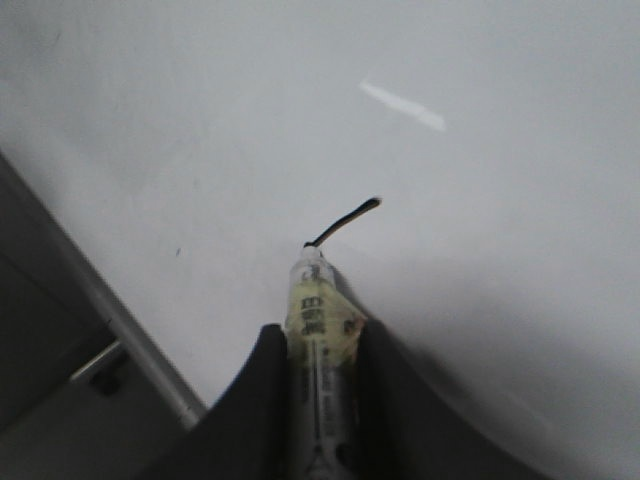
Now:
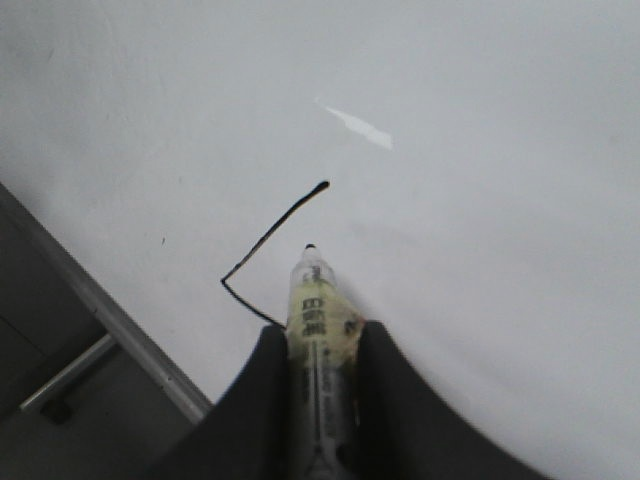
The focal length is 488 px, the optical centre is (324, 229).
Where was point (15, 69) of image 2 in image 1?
[22, 48]
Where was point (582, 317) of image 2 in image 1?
out of view
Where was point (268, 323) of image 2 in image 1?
hidden
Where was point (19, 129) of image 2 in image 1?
[30, 115]
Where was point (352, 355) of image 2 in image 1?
on the gripper
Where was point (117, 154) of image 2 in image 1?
[125, 147]
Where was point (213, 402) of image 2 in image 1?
hidden
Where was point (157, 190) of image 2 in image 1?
[168, 191]
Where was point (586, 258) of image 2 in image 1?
out of view
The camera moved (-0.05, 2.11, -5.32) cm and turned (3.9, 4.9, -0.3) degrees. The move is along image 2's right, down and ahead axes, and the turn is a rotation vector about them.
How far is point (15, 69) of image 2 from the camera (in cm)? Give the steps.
In image 1: (22, 48)
Lens distortion: small
Corrected for the turn = (22, 48) rotated by (-3.9, -4.9, 0.3) degrees = (-30, 74)
Parallax in x = -30 - 15 = -45 px
Pixels from centre = -30 - 324 = -354 px
Depth = (focal length · move right - pixels from centre · move ahead) / parallax = (488 · (-0.05) - (-354) · (-5.32)) / (-45) = (-24.4 - 1883.28) / (-45) = -1907.68 / (-45) = 42.4 cm
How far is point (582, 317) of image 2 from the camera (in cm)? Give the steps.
In image 1: out of view, so can't triangulate
Estimated depth ≈ 16.8 cm
